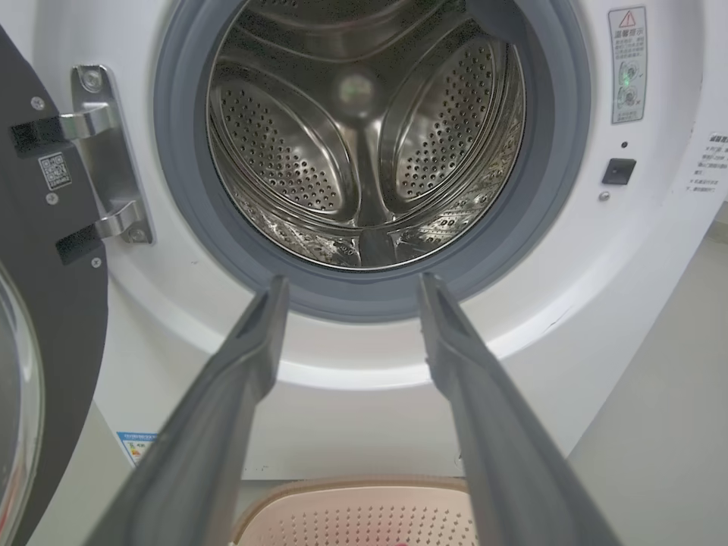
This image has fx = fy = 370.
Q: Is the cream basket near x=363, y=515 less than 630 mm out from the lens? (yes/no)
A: yes
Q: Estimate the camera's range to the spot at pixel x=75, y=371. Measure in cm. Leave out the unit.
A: 27.6
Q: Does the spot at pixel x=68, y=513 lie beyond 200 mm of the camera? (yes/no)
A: yes
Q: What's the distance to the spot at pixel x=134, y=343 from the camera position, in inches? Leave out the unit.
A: 14.7
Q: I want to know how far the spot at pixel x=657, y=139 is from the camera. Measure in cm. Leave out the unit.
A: 29.7
